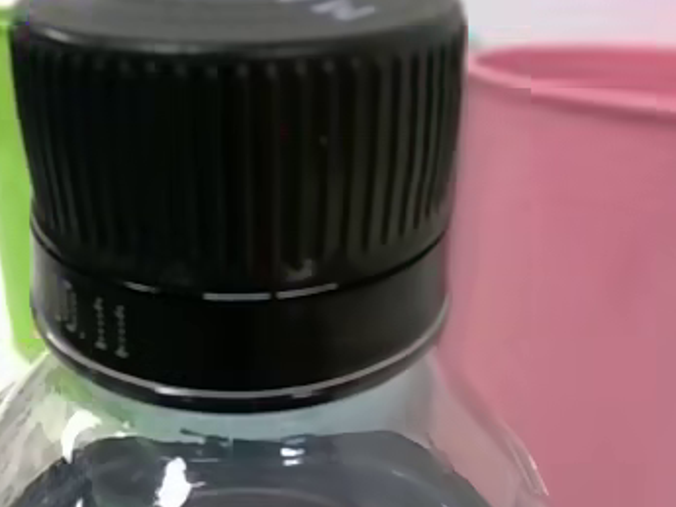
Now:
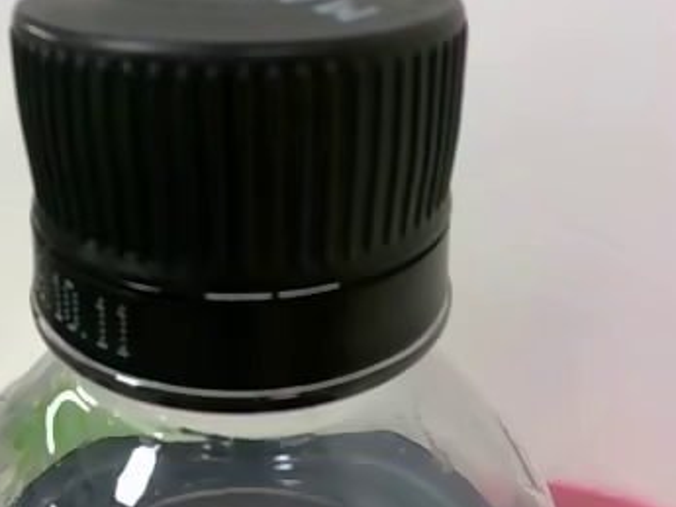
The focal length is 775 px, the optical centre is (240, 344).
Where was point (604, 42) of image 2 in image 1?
out of view
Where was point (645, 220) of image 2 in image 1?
out of view
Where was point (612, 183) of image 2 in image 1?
out of view
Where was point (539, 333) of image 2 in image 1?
out of view
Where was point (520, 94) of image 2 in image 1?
out of view
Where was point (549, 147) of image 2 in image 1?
out of view
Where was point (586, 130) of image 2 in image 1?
out of view
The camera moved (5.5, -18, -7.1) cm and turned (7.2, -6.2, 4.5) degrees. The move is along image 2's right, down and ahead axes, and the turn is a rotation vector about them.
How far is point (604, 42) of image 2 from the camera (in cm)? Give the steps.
In image 1: out of view, so can't triangulate
Depth ≈ 33.5 cm
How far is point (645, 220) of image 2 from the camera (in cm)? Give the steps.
In image 1: out of view, so can't triangulate
Depth ≈ 34.6 cm
